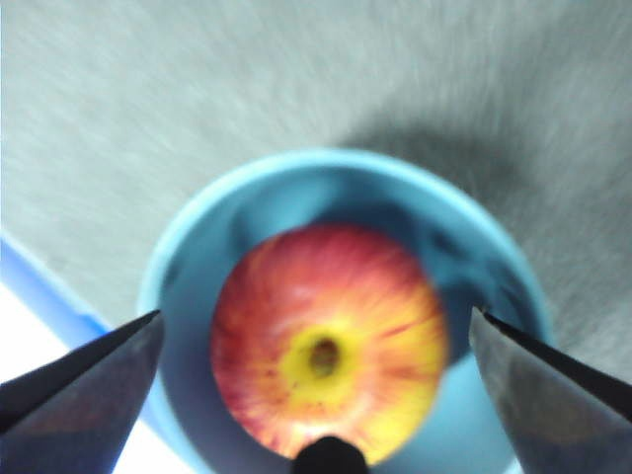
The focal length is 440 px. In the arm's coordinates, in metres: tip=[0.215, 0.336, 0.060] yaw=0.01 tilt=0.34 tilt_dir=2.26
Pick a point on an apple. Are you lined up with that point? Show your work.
Apple: at (330, 338)
Spot straight below the gripper: (323, 321)
Offset right in the picture: about 0.004 m
Offset up in the picture: about -0.002 m
Picture right, in the arm's axes = (cos(yaw), sin(yaw)) = (cos(0.01), sin(0.01)) = (1.000, 0.010)
Picture up, in the arm's axes = (-sin(yaw), cos(yaw)) = (-0.010, 1.000)
Move = offset right * picture right + offset up * picture up = 0.004 * (1.000, 0.010) + (-0.002) * (-0.010, 1.000) = (0.004, -0.002) m
Target = tip + move = (0.215, 0.336) + (0.004, -0.002) = (0.219, 0.334) m
Length of the move = sqrt(0.004^2 + (-0.002)^2) = 0.004 m
Lined up (within 0.02 m)? 0.004 < 0.02, so yes
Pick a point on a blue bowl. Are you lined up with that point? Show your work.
Blue bowl: at (475, 266)
Spot straight below the gripper: (323, 321)
Offset right in the picture: about 0.045 m
Offset up in the picture: about 0.016 m
Picture right, in the arm's axes = (cos(yaw), sin(yaw)) = (cos(0.01), sin(0.01)) = (1.000, 0.010)
Picture up, in the arm's axes = (-sin(yaw), cos(yaw)) = (-0.010, 1.000)
Move = offset right * picture right + offset up * picture up = 0.045 * (1.000, 0.010) + 0.016 * (-0.010, 1.000) = (0.045, 0.016) m
Target = tip + move = (0.215, 0.336) + (0.045, 0.016) = (0.260, 0.352) m
Length of the move = sqrt(0.045^2 + 0.016^2) = 0.048 m
Lined up (within 0.02 m)? 0.048 >= 0.02, so no
